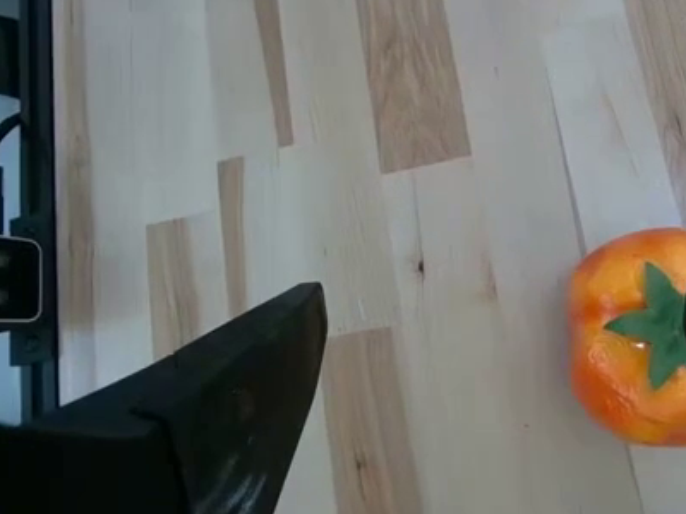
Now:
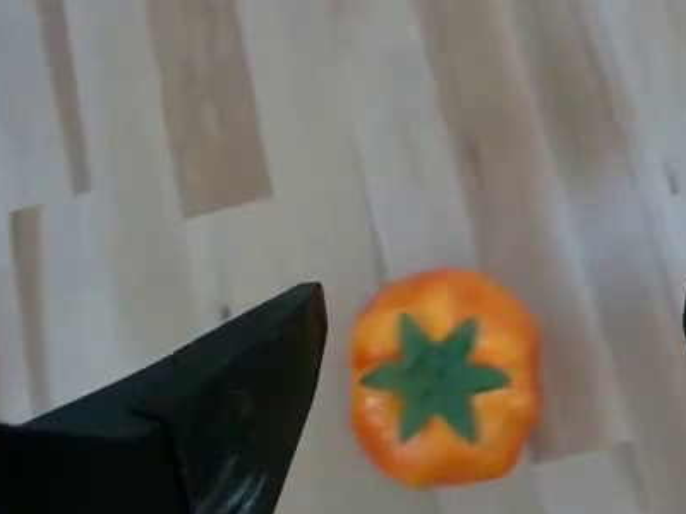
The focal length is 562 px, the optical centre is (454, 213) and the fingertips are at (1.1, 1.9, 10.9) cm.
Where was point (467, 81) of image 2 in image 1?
[670, 49]
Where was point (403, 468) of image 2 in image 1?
[641, 419]
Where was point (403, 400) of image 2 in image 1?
[652, 348]
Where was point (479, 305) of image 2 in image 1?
out of view
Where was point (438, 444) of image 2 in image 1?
[684, 395]
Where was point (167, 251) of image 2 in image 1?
[365, 203]
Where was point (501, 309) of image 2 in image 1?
out of view
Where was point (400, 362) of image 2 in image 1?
[647, 310]
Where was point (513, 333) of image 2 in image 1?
out of view
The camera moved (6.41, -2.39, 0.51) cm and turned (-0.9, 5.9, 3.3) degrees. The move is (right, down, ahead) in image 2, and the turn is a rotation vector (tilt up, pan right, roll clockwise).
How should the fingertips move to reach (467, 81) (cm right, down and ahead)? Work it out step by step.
Match in image 1: (670, 49)
Lens distortion: small
Corrected for the turn = (670, 49) rotated by (0.9, -5.9, -3.3) degrees = (597, 35)
Shift in x = 597 − 467 = 130 px
Pixels from centre = 597 − 454 = 143 px
Depth = (focal length × move right − pixels from centre × move ahead) / shift = (562 × 6.41 − 143 × 0.51) / 130 = (3602.42 − 72.93) / 130 = 3529.49 / 130 = 27.1 cm
Right of the camera = (x − centre x) × depth / focal length = (467 − 454) × 27.1 / 562 = 0.6 cm
Down from the camera = (y − centre y) × depth / focal length = (81 − 213) × 27.1 / 562 = -6.4 cm
Offset = (right, down, depth) − fingertips = (0.6, -6.4, 27.1) − (1.1, 1.9, 10.9) = (-0.5, -8.3, 16.2) cm
Between the fingers? no
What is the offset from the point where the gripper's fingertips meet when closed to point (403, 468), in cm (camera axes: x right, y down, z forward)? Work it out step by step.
Match in image 1: (641, 419)
Lens distortion: small
Corrected for the turn = (641, 419) rotated by (0.9, -5.9, -3.3) degrees = (589, 394)
Shift in x = 589 − 403 = 186 px
Pixels from centre = 589 − 454 = 135 px
Depth = (focal length × move right − pixels from centre × move ahead) / shift = (562 × 6.41 − 135 × 0.51) / 186 = (3602.42 − 68.85) / 186 = 3533.57 / 186 = 19.0 cm
Right of the camera = (x − centre x) × depth / focal length = (403 − 454) × 19.0 / 562 = -1.7 cm
Down from the camera = (y − centre y) × depth / focal length = (468 − 213) × 19.0 / 562 = 8.6 cm
Offset = (right, down, depth) − fingertips = (-1.7, 8.6, 19.0) − (1.1, 1.9, 10.9) = (-2.8, 6.7, 8.1) cm
Between the fingers? no
